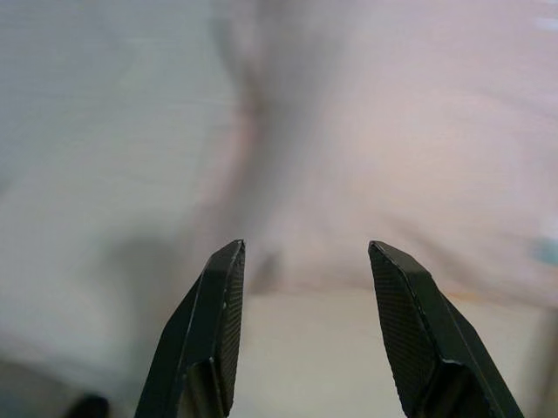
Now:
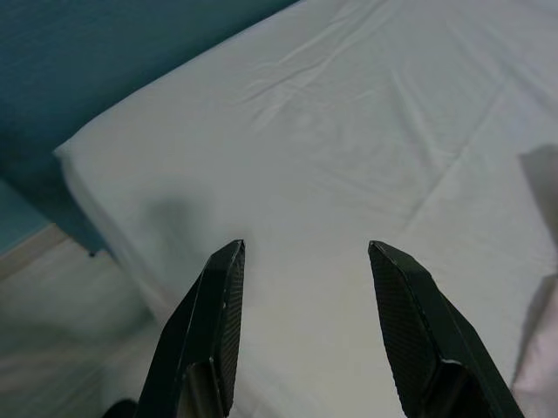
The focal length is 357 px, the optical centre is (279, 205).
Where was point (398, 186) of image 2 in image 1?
[127, 87]
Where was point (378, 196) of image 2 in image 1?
[108, 101]
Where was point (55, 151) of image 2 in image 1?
out of view
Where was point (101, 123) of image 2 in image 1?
out of view
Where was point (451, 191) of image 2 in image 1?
[175, 75]
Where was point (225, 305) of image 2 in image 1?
on the gripper
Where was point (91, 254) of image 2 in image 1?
out of view
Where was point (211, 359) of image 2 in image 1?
on the gripper
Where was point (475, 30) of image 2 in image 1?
out of view
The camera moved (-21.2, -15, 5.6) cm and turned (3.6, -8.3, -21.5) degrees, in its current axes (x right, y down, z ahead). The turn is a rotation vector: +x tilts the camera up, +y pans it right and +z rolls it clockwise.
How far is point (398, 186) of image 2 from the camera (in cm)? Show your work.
In image 1: (127, 87)
Lens distortion: small
Corrected for the turn = (127, 87) rotated by (-3.6, 8.3, 21.5) degrees = (232, 80)
Shift in x = 232 - 398 = -166 px
Pixels from centre = 232 - 279 = -47 px
Depth = (focal length · move right - pixels from centre · move ahead) / shift = (357 · (-21.2) - (-47) · 5.6) / (-166) = (-7568.4 - (-263.2)) / (-166) = -7305.2 / (-166) = 44.0 cm
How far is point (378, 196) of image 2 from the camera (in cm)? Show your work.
In image 1: (108, 101)
Lens distortion: small
Corrected for the turn = (108, 101) rotated by (-3.6, 8.3, 21.5) degrees = (211, 87)
Shift in x = 211 - 378 = -167 px
Pixels from centre = 211 - 279 = -68 px
Depth = (focal length · move right - pixels from centre · move ahead) / shift = (357 · (-21.2) - (-68) · 5.6) / (-167) = (-7568.4 - (-380.8)) / (-167) = -7187.6 / (-167) = 43.0 cm
